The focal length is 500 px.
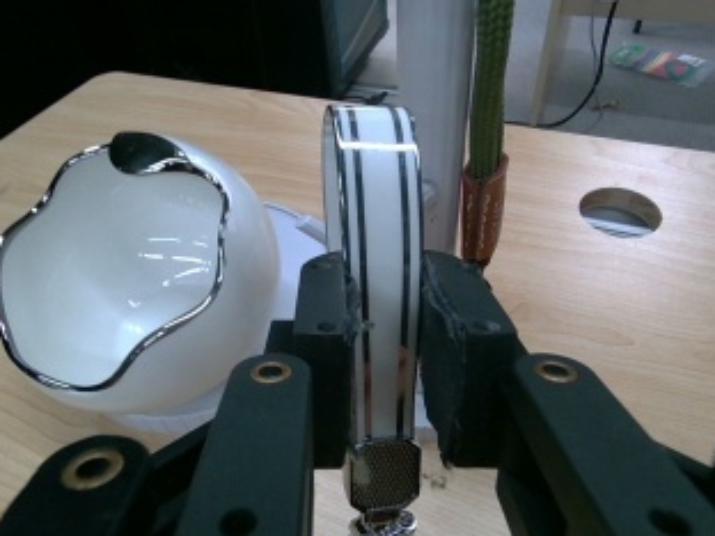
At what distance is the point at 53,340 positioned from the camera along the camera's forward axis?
0.24 m

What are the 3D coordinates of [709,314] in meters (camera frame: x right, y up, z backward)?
(0.190, -0.025, -0.273)

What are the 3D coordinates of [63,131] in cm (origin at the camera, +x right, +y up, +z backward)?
(-28.8, 13.4, -47.7)

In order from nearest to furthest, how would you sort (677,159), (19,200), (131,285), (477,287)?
(477,287) < (131,285) < (677,159) < (19,200)

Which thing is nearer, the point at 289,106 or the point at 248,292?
the point at 248,292

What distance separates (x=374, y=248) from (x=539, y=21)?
219.6 cm

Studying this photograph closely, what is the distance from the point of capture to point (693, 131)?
1.39m

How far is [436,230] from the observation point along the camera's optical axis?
162 millimetres

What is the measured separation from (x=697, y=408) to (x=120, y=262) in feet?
1.00

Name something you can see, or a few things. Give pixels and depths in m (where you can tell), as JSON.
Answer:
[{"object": "wavy-rimmed bowl", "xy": [120, 303], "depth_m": 0.280}, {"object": "upright white post", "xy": [448, 111], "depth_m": 0.130}, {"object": "white bangle", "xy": [374, 200]}]

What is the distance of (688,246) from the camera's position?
30.7 cm

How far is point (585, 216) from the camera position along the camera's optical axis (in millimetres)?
346

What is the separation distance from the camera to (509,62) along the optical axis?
5.746 feet

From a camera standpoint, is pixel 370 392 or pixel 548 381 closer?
pixel 548 381

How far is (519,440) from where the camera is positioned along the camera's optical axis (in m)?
0.07

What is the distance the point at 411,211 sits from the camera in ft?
0.30

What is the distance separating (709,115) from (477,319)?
1729 millimetres

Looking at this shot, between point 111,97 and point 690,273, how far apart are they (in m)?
0.54
